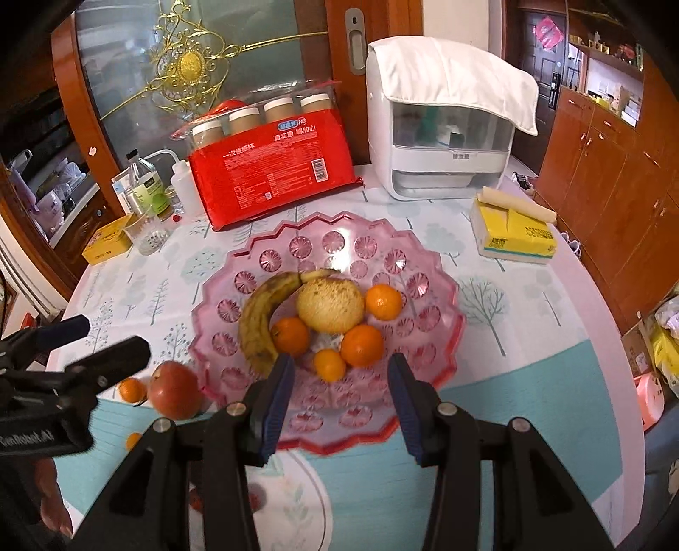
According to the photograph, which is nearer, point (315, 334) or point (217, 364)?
point (217, 364)

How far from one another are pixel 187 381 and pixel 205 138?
1.237 feet

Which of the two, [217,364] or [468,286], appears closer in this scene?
[217,364]

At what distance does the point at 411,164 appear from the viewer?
1.205ft

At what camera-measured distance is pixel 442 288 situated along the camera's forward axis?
0.253 m

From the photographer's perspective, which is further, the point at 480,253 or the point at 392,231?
the point at 480,253

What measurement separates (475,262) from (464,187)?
18.7cm

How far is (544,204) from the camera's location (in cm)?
151.7

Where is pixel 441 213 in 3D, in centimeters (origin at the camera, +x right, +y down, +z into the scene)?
(17.8, -13.8, 42.1)

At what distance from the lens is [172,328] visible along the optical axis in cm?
32.2

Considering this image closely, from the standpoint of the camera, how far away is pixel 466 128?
12.98 inches

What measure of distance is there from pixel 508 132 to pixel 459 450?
1.643ft

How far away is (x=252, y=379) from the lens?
24.0cm

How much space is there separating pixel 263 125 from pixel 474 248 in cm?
39.8

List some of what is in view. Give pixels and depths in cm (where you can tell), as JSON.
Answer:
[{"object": "pink scalloped bowl", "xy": [429, 263], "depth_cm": 27.5}, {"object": "yellow pear", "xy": [331, 305], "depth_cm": 25.5}, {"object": "red apple", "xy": [175, 395], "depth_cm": 21.5}, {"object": "tissue pack", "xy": [515, 233], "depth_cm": 31.0}, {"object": "cloth", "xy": [453, 74]}, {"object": "banana", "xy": [259, 321], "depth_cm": 25.9}]

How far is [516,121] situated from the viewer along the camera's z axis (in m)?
0.277

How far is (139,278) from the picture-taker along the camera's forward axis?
39.5cm

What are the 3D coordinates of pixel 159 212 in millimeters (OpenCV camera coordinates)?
(-430, -187, 486)
